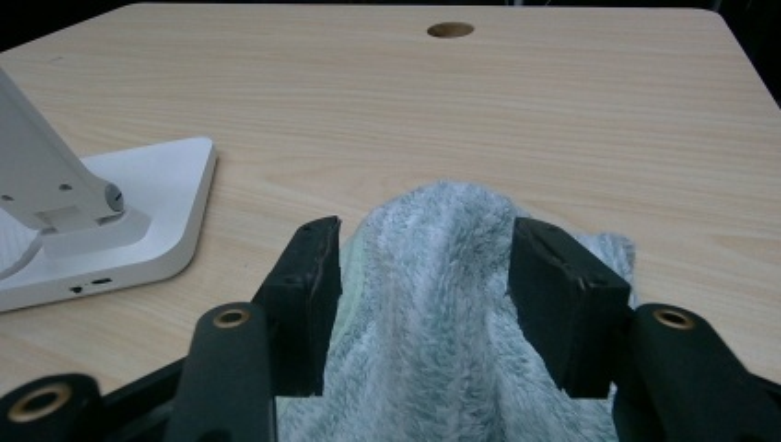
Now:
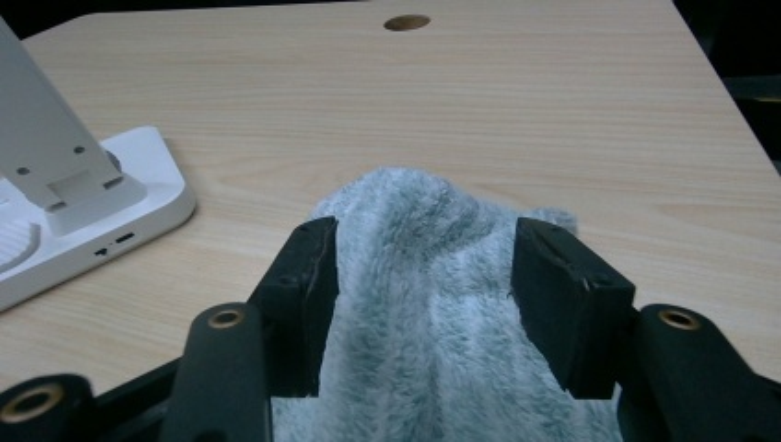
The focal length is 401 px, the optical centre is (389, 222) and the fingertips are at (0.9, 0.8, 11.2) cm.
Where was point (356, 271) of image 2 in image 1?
[424, 286]
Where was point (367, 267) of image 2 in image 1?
[435, 283]
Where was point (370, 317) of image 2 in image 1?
[439, 334]
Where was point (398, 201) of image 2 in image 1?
[464, 217]
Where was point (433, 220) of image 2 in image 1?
[494, 237]
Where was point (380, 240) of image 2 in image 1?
[447, 256]
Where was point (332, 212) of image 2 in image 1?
[389, 221]
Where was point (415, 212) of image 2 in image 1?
[478, 229]
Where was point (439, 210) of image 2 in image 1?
[501, 228]
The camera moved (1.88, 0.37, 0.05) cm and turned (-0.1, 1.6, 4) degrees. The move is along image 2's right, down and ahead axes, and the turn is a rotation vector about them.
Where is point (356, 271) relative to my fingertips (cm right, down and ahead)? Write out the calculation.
Match in image 1: (424, 286)
Lens distortion: small
Corrected for the turn = (424, 286) rotated by (0.1, -1.6, -4) degrees = (417, 283)
Disparity in x = 417 − 356 = 61 px
Pixels from centre = 417 − 389 = 28 px
Depth = (focal length × move right − pixels from centre × move ahead) ÷ disparity = (401 × 1.88 − 28 × 0.05) ÷ 61 = (753.88 − 1.4) ÷ 61 = 752.48 ÷ 61 = 12.3 cm
Right of the camera = (x − centre x) × depth ÷ focal length = (356 − 389) × 12.3 ÷ 401 = -1.0 cm
Down from the camera = (y − centre y) × depth ÷ focal length = (271 − 222) × 12.3 ÷ 401 = 1.5 cm
Offset = (right, down, depth) − fingertips = (-1.0, 1.5, 12.3) − (0.9, 0.8, 11.2) = (-1.9, 0.7, 1.1) cm
Between the fingers? maybe
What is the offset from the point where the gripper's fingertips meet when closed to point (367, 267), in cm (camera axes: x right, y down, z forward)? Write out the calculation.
Match in image 1: (435, 283)
Lens distortion: small
Corrected for the turn = (435, 283) rotated by (0.1, -1.6, -4) degrees = (428, 279)
Disparity in x = 428 − 367 = 61 px
Pixels from centre = 428 − 389 = 39 px
Depth = (focal length × move right − pixels from centre × move ahead) ÷ disparity = (401 × 1.88 − 39 × 0.05) ÷ 61 = (753.88 − 1.95) ÷ 61 = 751.93 ÷ 61 = 12.3 cm
Right of the camera = (x − centre x) × depth ÷ focal length = (367 − 389) × 12.3 ÷ 401 = -0.7 cm
Down from the camera = (y − centre y) × depth ÷ focal length = (267 − 222) × 12.3 ÷ 401 = 1.4 cm
Offset = (right, down, depth) − fingertips = (-0.7, 1.4, 12.3) − (0.9, 0.8, 11.2) = (-1.6, 0.6, 1.1) cm
Between the fingers? maybe
